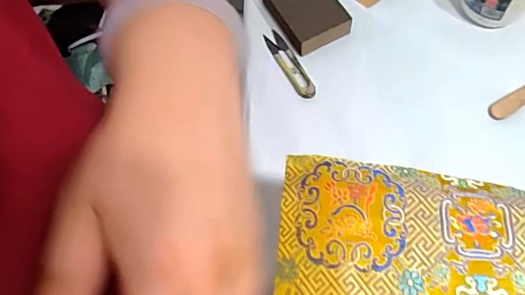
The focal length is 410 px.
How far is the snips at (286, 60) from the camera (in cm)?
47.0
